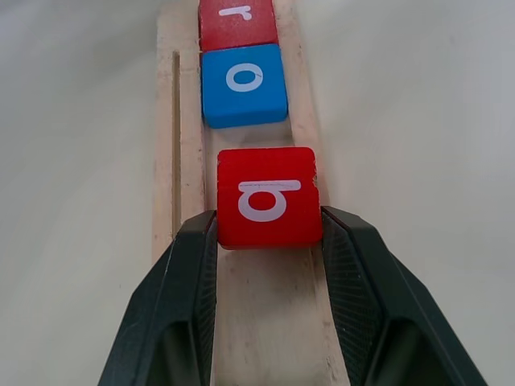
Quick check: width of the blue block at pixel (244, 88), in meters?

My estimate is 0.03 m.

